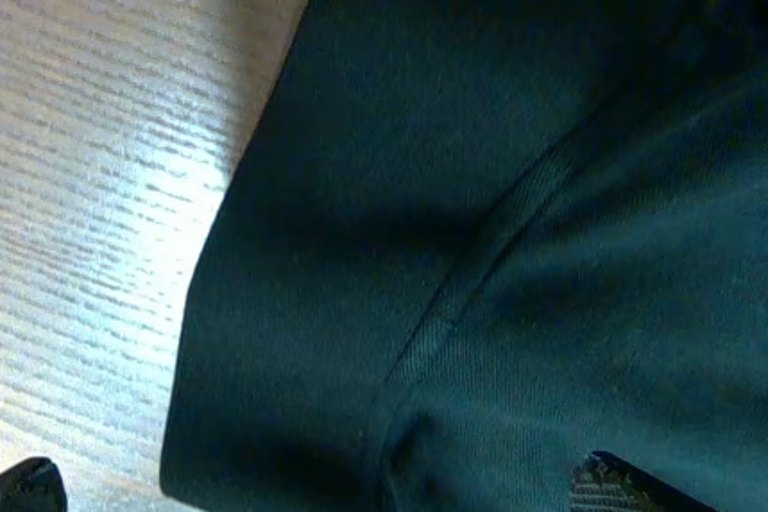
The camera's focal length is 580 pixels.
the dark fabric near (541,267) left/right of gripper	Right.
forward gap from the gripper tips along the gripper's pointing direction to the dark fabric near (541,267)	0.068 m.
